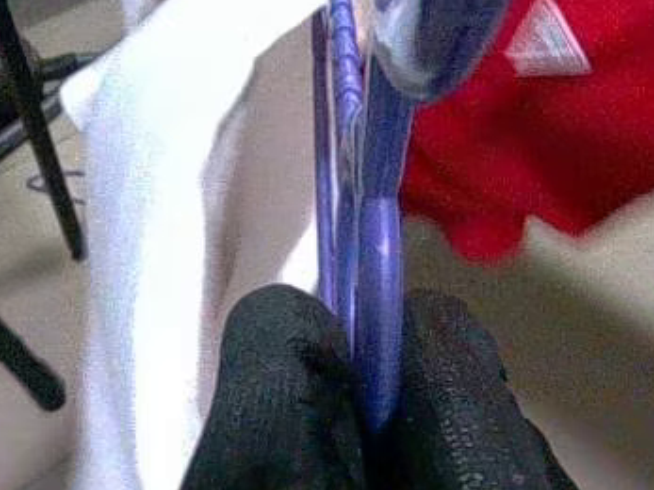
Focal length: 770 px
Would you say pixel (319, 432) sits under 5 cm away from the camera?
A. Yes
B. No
B
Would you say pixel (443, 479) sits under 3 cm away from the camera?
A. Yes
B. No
B
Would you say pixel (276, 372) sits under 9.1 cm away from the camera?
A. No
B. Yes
B
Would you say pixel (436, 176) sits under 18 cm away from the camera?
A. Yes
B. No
B
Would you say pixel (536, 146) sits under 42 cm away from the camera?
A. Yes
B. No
A
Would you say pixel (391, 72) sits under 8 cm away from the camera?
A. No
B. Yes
B
